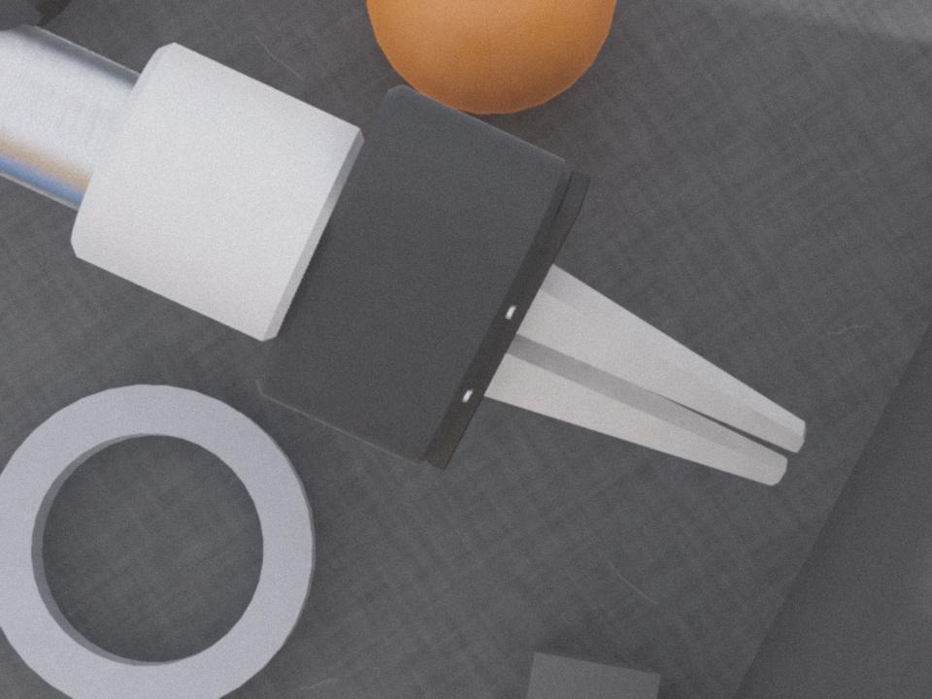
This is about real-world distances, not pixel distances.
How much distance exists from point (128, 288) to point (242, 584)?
107mm

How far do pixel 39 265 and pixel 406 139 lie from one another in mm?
192

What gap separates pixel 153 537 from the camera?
0.885 meters

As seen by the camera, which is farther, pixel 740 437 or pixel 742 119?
pixel 742 119

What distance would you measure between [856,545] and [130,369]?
254 millimetres

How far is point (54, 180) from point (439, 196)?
0.115 metres

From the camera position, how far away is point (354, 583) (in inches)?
34.84

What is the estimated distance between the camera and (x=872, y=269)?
89.3 centimetres

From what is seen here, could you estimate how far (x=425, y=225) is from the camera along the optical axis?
0.753 meters

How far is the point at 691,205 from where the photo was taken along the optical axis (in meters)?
0.894

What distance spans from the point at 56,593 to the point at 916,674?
0.365 m

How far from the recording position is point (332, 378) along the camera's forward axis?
2.590 feet

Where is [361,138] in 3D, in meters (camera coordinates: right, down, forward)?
(-0.031, -0.063, 0.782)

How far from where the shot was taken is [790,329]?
891 mm

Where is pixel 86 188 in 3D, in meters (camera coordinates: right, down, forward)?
(-0.111, -0.047, 0.772)

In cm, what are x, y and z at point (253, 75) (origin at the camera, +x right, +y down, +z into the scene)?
(-7.2, -9.3, 89.6)

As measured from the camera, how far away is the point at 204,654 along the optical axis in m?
0.859

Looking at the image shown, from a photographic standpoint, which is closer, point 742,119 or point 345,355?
point 345,355

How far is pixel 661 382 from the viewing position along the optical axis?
0.788m

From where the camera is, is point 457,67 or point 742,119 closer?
point 457,67

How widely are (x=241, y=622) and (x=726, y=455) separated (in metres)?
0.173
